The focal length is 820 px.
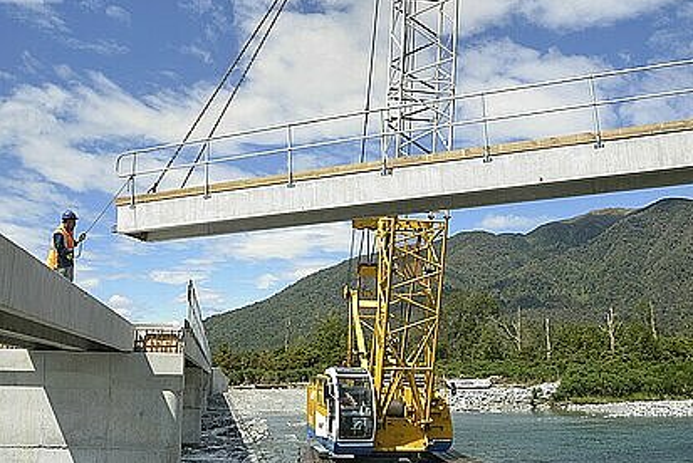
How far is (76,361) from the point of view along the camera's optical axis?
17.5 meters

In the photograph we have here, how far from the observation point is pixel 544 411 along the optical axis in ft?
203

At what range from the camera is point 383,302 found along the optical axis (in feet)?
81.2

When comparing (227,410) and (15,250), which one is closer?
(15,250)

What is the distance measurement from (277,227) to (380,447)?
9.59 metres

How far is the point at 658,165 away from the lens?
12.8m

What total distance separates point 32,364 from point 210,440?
66.3ft

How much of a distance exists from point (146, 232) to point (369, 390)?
28.1ft

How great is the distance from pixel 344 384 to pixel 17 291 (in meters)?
12.9

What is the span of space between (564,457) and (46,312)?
24794 mm

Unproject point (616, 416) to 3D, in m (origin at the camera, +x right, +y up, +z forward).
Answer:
(18.02, -12.38, 56.02)

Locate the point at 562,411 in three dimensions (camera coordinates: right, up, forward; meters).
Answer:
(15.89, -13.25, 61.48)

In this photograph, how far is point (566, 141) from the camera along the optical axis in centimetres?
1312

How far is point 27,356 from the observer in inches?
685

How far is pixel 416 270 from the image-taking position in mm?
25086

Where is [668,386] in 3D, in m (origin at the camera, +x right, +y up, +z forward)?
(25.84, -12.45, 67.47)

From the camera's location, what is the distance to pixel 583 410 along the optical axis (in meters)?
61.7

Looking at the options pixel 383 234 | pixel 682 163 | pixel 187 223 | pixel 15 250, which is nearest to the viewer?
pixel 15 250

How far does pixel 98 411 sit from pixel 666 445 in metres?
27.7

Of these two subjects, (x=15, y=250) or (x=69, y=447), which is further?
(x=69, y=447)

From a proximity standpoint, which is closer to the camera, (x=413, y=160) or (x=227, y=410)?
(x=413, y=160)

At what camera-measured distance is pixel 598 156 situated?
1303 cm

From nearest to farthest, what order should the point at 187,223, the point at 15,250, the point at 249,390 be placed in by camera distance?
the point at 15,250
the point at 187,223
the point at 249,390
